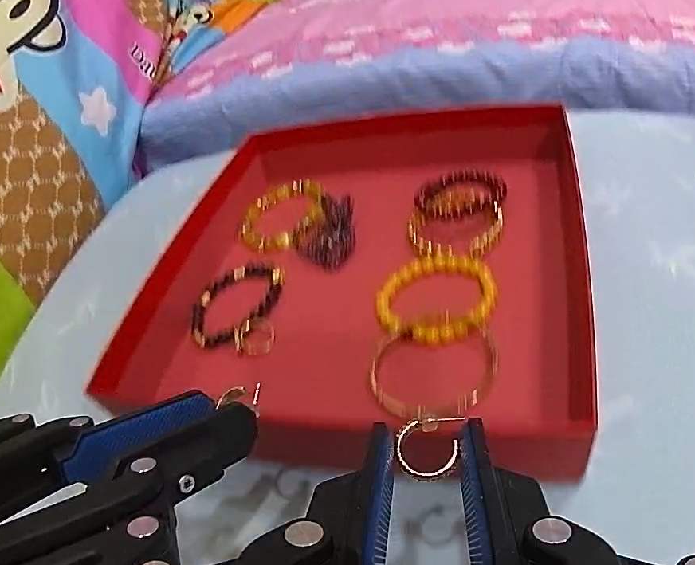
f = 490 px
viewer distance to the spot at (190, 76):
61.8 cm.
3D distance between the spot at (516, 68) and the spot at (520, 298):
26.1 cm.
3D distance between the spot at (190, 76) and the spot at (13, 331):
40.6 cm.
